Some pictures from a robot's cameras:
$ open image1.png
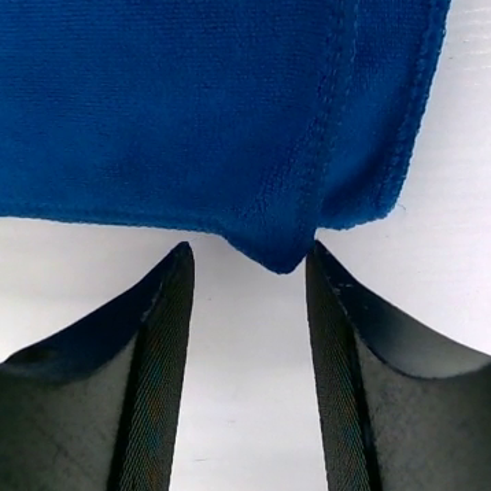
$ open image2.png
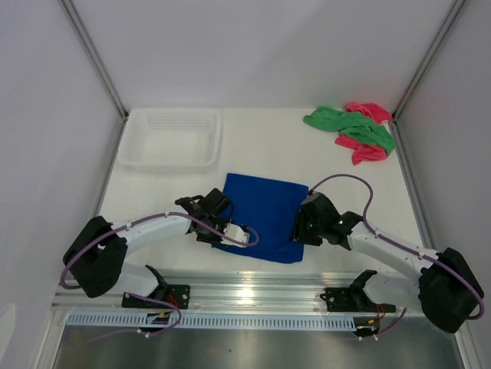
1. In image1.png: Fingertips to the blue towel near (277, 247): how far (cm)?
The fingertips are 1.0 cm from the blue towel near (277, 247).
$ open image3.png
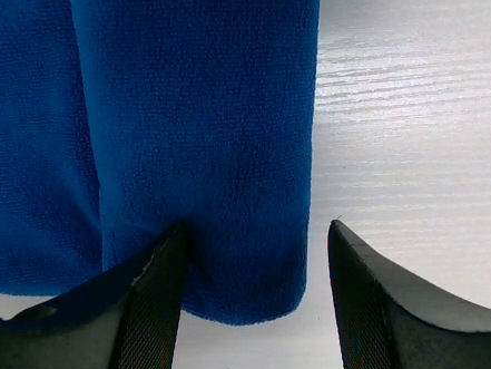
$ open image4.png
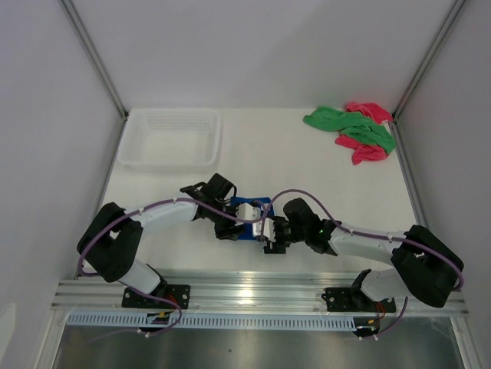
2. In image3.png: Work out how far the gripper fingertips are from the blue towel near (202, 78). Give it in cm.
approx 5.3 cm
